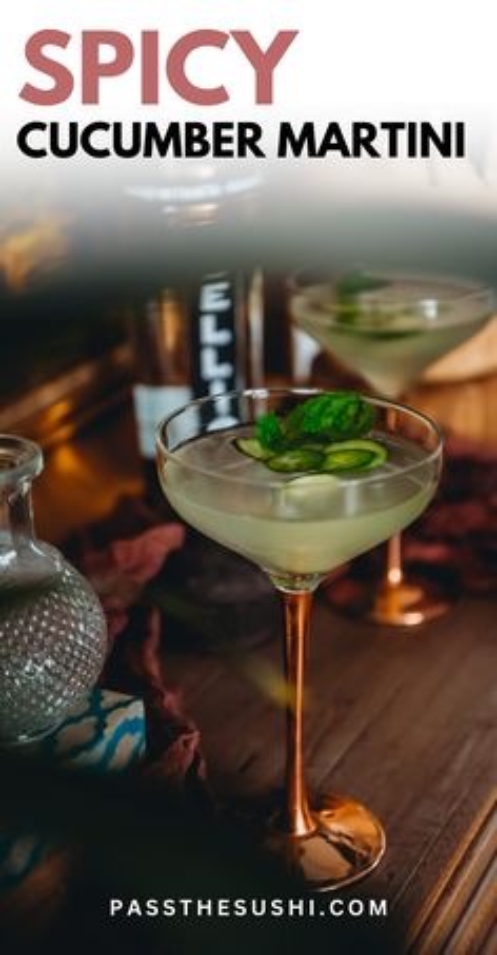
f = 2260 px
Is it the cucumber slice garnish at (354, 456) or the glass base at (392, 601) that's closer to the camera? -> cucumber slice garnish
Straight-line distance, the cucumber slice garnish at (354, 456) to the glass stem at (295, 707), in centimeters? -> 10.7
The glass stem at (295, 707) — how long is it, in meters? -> 0.098
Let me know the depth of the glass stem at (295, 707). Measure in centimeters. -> 91.0
